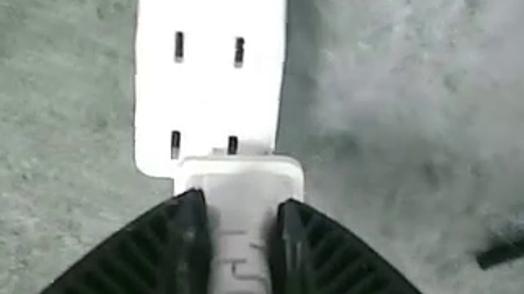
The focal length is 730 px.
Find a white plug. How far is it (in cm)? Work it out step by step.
Pixel: (212, 4)
Edge pixels: (135, 40), (283, 45)
Size in pixels = √((283 − 135)² + (45 − 40)²) = 148 px
Physical size ≈ 3.0 cm
Depth = focal length × physical size ÷ size in pixels = 730 × 3.0 ÷ 148 = 14.8 cm
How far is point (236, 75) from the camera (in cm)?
14.4
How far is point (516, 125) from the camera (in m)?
0.174
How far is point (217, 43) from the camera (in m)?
0.144
